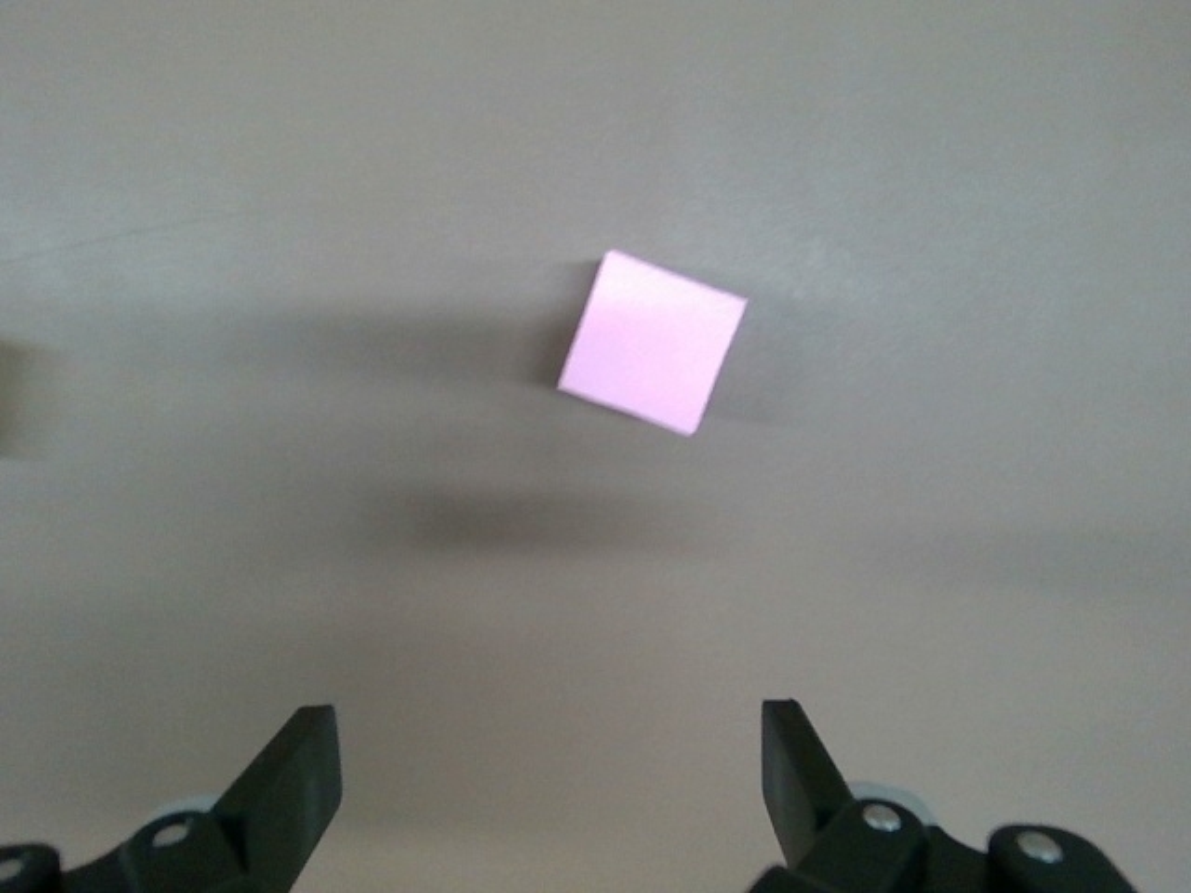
the pink block seen at [655, 333] distance from lens:
12 inches
